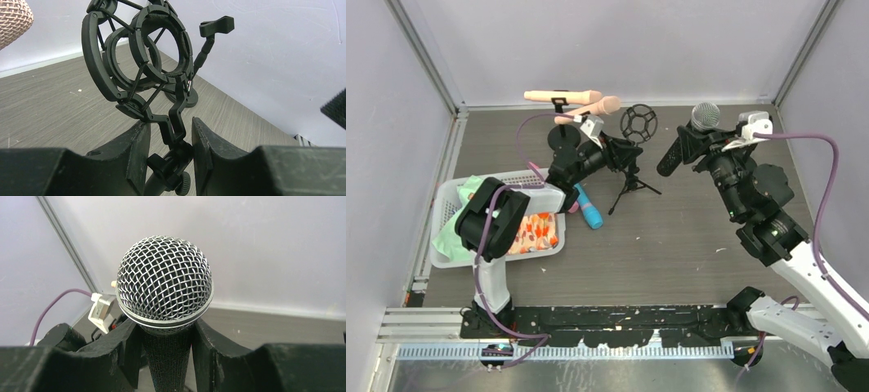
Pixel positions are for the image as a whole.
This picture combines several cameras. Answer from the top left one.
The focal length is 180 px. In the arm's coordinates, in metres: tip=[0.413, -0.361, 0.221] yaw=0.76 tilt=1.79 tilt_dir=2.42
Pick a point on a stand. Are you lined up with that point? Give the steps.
Stand: pixel (175, 122)
Going straight down, the gripper lands at: (169, 120)
Error right in the image: about 0.002 m
Error up in the image: about -0.008 m
Image right, in the arm's axes = (cos(yaw), sin(yaw)) = (cos(0.76), sin(0.76)) = (0.725, 0.689)
Image up, in the arm's axes = (-sin(yaw), cos(yaw)) = (-0.689, 0.725)
Move = error right * image right + error up * image up = 0.002 * (0.725, 0.689) + (-0.008) * (-0.689, 0.725) = (0.007, -0.004) m
New position = tip + move = (0.413, -0.361) + (0.007, -0.004) = (0.420, -0.365) m
Length of the move = sqrt(0.007^2 + (-0.004)^2) = 0.008 m
Lined up (within 0.02 m)? 0.008 < 0.02, so yes
